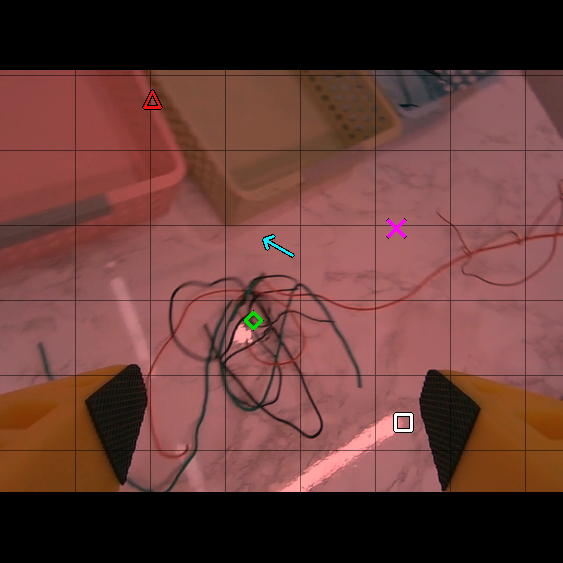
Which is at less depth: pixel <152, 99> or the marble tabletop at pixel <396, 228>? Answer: pixel <152, 99>
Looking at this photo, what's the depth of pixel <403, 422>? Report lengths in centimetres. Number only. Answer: 35.7
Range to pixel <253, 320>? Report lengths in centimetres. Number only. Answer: 33.8
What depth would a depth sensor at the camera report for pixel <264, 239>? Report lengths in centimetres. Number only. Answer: 36.6
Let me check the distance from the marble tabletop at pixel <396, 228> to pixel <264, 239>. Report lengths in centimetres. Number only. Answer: 17.3
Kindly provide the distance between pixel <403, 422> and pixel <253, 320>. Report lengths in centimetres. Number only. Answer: 19.1
